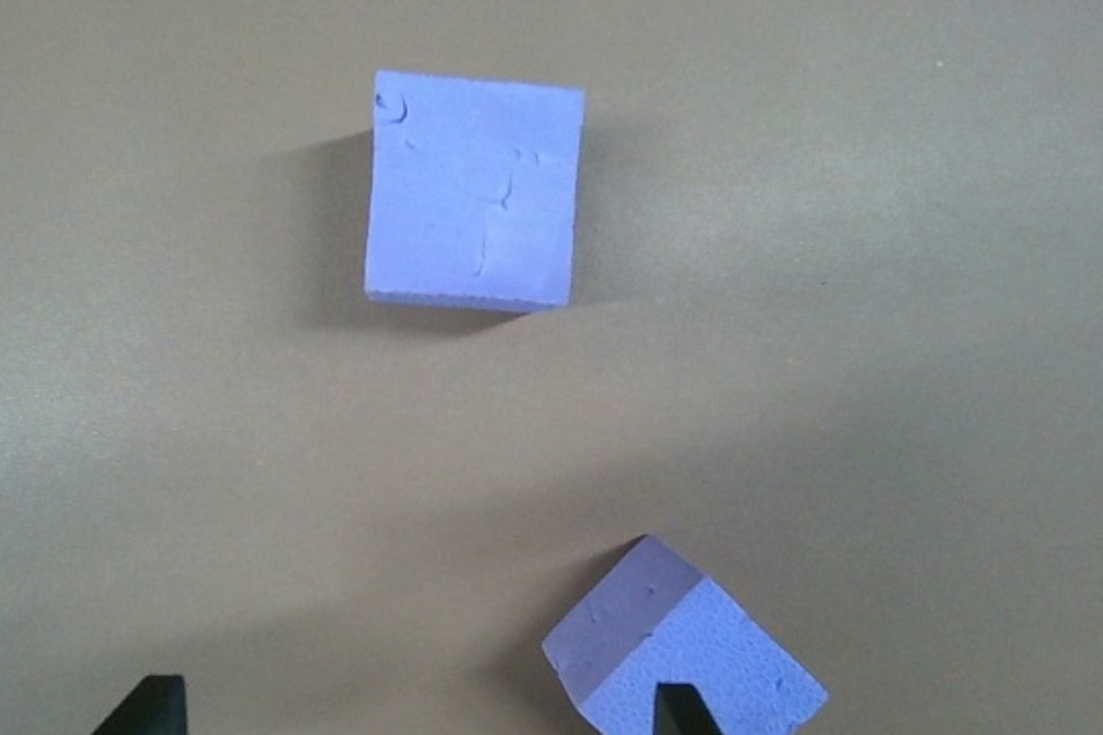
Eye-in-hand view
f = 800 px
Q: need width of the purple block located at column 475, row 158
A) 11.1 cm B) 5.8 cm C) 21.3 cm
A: B) 5.8 cm
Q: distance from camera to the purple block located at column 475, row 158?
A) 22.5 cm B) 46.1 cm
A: A) 22.5 cm
